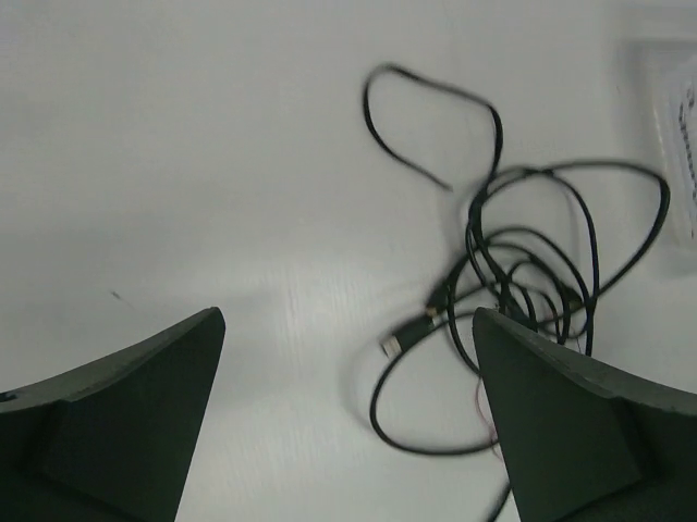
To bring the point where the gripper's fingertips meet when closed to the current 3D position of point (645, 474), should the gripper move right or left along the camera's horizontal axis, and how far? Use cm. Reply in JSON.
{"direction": "right", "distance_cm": 4.7}

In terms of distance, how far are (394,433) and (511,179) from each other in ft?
0.83

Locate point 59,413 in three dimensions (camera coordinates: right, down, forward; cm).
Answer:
(-4.4, 2.2, 6.9)

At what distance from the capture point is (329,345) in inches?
12.95

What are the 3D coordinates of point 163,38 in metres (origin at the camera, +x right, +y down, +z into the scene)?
(-0.122, -0.167, 0.302)

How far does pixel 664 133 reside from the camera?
468mm

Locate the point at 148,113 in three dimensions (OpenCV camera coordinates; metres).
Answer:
(-0.130, -0.111, 0.297)

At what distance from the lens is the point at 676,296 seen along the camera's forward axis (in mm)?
469

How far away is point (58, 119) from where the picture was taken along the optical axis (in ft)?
0.92

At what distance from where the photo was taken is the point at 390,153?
35.5cm

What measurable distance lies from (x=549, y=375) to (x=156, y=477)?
0.09 metres

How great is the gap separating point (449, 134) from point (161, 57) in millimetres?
238

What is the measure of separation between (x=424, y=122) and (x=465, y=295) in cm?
15.5

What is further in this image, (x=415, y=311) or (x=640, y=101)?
(x=640, y=101)

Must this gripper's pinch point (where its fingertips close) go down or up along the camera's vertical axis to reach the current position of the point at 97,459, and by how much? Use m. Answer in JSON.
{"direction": "down", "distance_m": 0.017}

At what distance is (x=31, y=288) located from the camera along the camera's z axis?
27.1 centimetres

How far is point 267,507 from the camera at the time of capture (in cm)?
31.0

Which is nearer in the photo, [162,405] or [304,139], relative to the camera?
[162,405]

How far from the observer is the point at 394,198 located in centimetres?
35.4

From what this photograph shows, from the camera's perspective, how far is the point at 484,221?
38.2 cm

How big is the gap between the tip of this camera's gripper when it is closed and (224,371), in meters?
0.18

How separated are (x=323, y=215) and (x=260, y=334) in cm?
10.2

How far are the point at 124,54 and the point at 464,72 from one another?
0.923 ft

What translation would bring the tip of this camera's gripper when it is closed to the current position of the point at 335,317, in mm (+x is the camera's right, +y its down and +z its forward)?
(1, 17, 182)

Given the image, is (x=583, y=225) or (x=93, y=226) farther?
(x=583, y=225)

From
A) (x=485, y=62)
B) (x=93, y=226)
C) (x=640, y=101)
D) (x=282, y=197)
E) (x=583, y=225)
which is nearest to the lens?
(x=93, y=226)

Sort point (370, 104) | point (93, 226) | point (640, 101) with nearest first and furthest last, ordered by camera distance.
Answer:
point (93, 226) → point (370, 104) → point (640, 101)
